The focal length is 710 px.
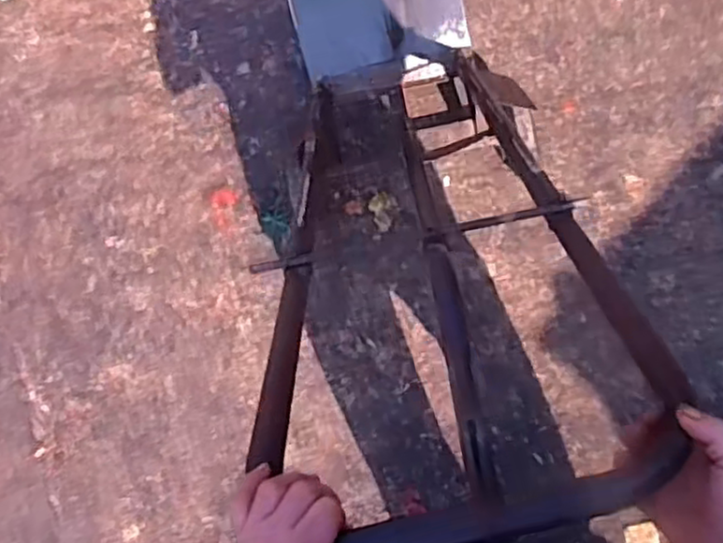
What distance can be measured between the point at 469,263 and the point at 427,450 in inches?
16.37

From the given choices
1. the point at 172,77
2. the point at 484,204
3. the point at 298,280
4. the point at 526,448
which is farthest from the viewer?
the point at 172,77

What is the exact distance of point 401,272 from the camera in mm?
1594

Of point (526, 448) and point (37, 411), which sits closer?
point (526, 448)

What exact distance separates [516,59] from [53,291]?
1.234m

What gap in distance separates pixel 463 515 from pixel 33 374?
4.540 feet

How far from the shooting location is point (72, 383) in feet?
5.351

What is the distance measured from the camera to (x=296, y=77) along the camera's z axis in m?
1.841

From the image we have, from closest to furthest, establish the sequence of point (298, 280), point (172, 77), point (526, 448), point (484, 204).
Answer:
1. point (298, 280)
2. point (526, 448)
3. point (484, 204)
4. point (172, 77)

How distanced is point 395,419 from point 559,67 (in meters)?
0.952

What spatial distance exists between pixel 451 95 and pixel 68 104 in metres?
0.976

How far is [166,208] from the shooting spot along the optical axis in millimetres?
1747

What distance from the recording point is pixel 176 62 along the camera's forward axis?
188.6 centimetres

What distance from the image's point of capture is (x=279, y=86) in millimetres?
1839

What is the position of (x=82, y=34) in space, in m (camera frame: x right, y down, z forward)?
(-0.729, -0.629, 1.968)

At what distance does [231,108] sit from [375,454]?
93.1cm

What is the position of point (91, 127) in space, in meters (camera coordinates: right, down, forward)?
(-0.671, -0.362, 1.869)

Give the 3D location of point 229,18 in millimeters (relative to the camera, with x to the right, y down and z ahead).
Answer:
(-341, -666, 1906)

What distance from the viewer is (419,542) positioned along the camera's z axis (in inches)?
20.46

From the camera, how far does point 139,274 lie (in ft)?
5.569

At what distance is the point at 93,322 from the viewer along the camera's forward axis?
5.508ft

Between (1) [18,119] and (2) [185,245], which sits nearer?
(2) [185,245]

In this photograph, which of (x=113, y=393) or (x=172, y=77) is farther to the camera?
(x=172, y=77)
